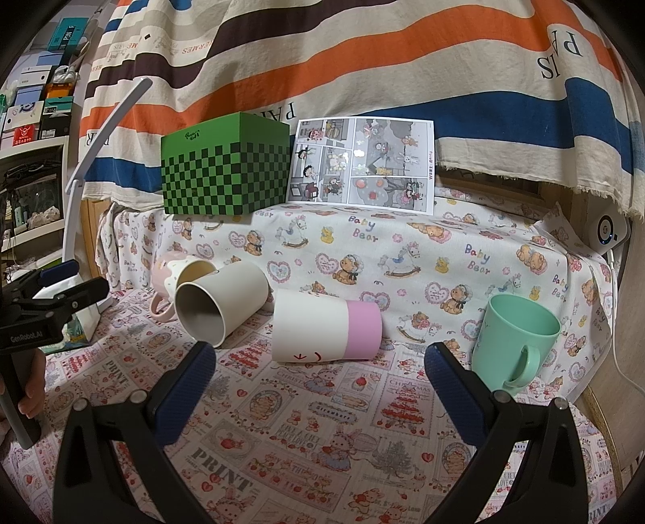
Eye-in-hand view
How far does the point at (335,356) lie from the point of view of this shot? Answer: 23.4 cm
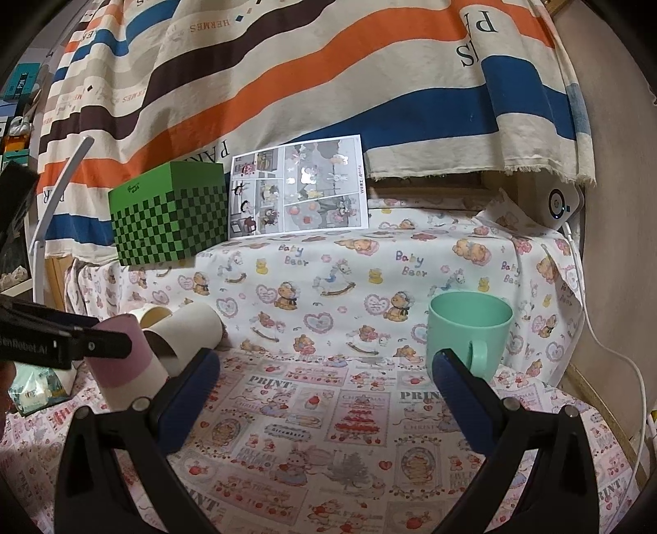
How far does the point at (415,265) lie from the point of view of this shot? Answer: 25.4 cm
